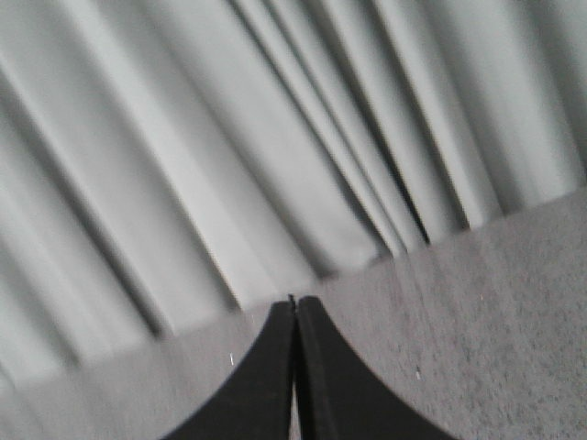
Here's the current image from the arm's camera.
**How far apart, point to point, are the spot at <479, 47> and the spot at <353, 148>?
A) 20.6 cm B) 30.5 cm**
A

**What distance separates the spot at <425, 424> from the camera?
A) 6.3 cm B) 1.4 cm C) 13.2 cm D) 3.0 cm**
A

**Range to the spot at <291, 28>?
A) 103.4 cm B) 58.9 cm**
B

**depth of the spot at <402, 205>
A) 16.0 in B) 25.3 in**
B

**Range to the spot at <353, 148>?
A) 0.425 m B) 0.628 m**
B

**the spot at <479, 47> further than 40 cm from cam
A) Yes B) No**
A

